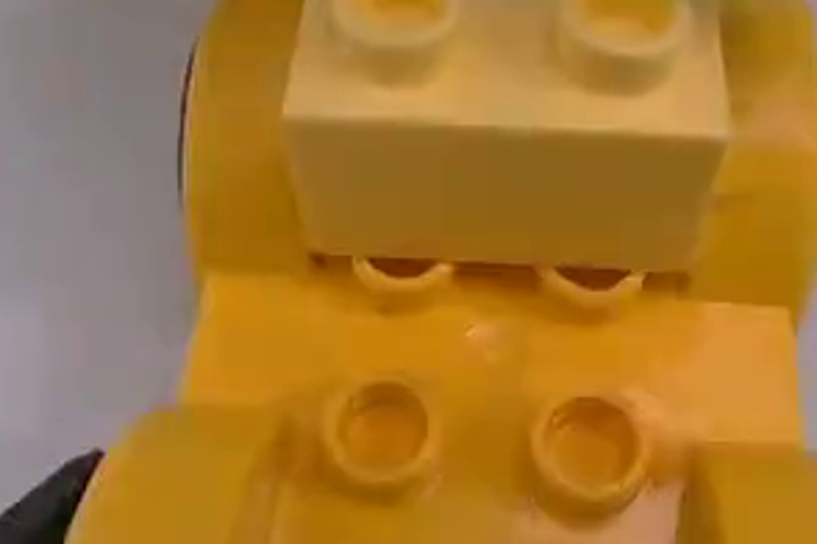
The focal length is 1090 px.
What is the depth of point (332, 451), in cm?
8.1
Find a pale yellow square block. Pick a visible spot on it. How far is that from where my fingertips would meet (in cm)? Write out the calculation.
Where the fingertips would meet: at (471, 506), depth ≈ 9.5 cm
Pale yellow square block: at (507, 187), depth ≈ 8.2 cm
Forward = object depth - fingertip depth = 8.2 - 9.5 = -1.3 cm
Right of the fingertips ≈ 0.3 cm
Down from the fingertips ≈ -2.9 cm
Total distance = √(forward² + right² + down²) = √((-1.3)² + 0.3² + (-2.9)²) = 3.2 cm
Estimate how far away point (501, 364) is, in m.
0.09
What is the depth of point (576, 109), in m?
0.08
